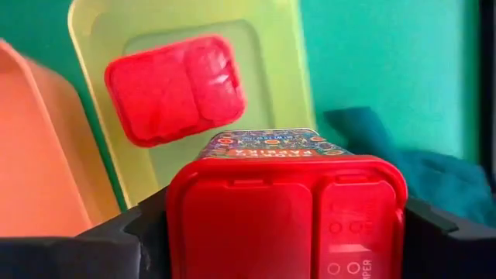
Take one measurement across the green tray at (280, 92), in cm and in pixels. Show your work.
True size ≈ 18.0 cm
Edges: (94, 106), (303, 37)
Size in the image = sqrt((303 - 94)^2 + (106 - 37)^2) = 220 px
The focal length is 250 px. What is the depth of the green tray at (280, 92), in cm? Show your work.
Depth = focal length * true size / size in the image = 250 * 18.0 / 220 = 20.5 cm
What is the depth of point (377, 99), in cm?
24.8
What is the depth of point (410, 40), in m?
0.25
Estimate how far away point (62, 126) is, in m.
0.13
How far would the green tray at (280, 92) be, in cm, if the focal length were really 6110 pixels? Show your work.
Depth = focal length * true size / size in the image = 6110 * 18.0 / 220 = 499.9 cm
